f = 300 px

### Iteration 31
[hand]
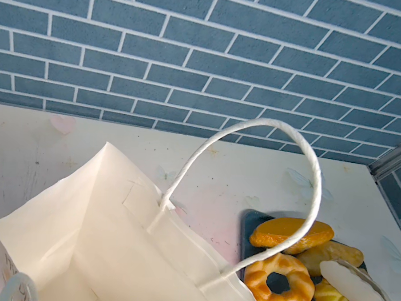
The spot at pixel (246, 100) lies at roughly 72 centimetres from the camera.

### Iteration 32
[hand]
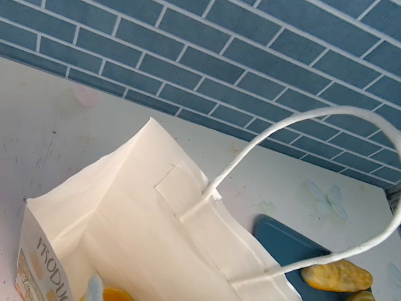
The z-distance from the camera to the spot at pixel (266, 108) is 72 centimetres.
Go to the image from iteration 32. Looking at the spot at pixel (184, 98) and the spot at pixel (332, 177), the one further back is the spot at pixel (332, 177).
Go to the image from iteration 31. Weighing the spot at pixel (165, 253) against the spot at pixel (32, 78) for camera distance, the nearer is the spot at pixel (165, 253).
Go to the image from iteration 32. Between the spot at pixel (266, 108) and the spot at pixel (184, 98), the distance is 17 centimetres.
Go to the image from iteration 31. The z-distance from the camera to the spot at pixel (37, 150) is 51 centimetres.
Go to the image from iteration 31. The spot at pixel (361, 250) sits 75 centimetres from the camera.
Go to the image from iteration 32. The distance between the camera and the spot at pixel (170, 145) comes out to 22 centimetres.
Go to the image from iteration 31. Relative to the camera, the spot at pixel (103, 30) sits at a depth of 52 centimetres.
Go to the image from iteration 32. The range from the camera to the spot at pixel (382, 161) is 89 centimetres.
